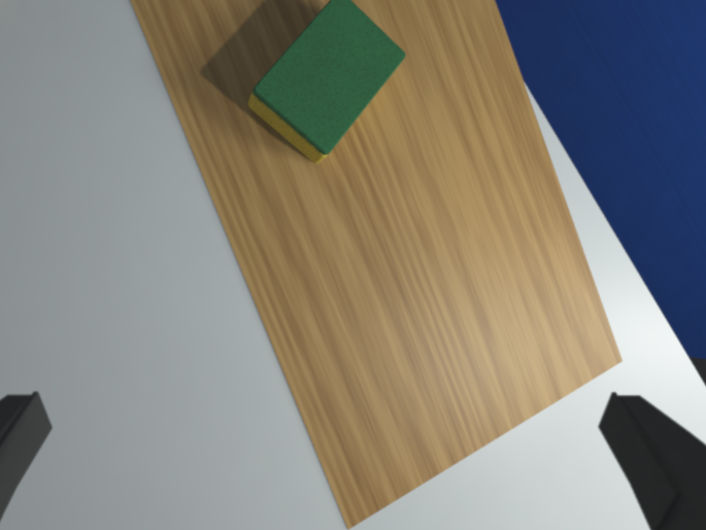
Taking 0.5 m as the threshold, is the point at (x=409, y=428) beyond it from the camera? No.
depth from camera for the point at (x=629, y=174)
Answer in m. 0.840 m.
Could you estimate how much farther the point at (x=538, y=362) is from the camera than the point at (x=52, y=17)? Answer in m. 0.104 m.
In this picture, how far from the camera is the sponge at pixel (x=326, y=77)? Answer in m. 0.338 m.
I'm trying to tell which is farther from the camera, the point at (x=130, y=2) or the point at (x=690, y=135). The point at (x=690, y=135).
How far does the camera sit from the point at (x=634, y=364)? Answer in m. 0.453 m.
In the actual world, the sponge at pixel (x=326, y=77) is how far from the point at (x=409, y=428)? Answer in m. 0.256 m.
